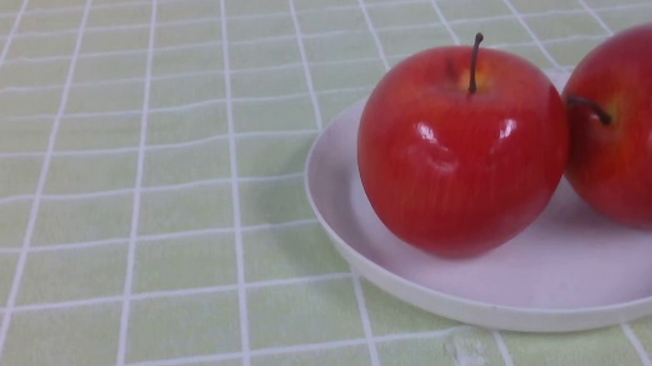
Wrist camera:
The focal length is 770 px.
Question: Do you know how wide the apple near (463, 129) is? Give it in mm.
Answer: About 80 millimeters.

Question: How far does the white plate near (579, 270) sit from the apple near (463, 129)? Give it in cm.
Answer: About 8.1 centimeters.

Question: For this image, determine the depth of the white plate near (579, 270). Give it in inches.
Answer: About 12.3 inches.

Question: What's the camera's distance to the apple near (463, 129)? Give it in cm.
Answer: About 27.6 centimeters.

